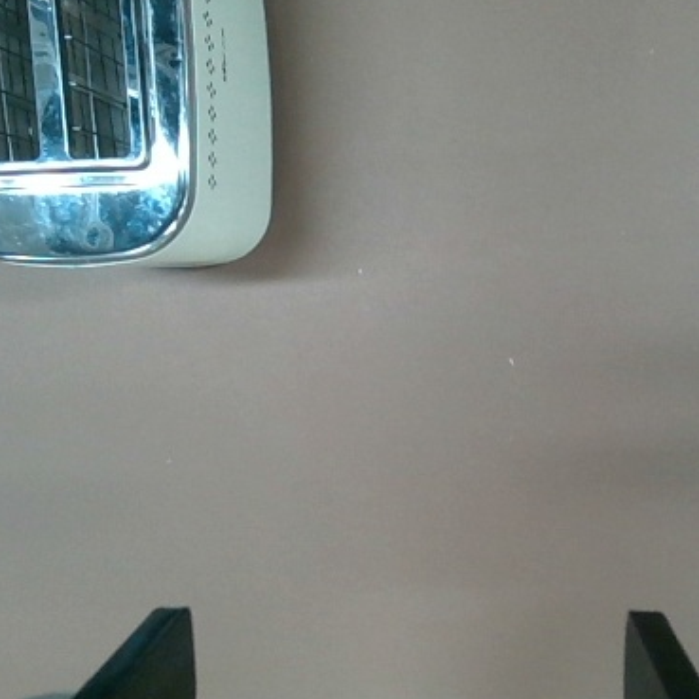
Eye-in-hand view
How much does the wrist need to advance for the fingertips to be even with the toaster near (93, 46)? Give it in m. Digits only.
0.283
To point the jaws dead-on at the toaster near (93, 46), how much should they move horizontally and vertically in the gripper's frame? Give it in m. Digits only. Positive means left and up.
0.202, 0.232
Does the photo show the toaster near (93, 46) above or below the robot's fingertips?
above
